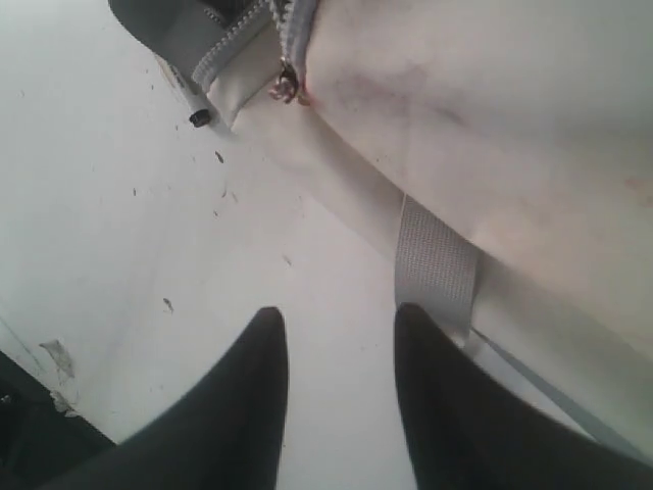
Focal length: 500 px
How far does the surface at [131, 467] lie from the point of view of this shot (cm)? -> 6.2 cm
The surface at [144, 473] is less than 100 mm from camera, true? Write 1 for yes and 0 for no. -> 1
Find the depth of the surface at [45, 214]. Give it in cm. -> 40.3 cm
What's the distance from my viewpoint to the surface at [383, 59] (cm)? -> 16.8 cm
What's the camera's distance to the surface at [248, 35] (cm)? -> 24.7 cm
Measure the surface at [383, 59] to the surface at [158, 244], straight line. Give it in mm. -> 244 mm
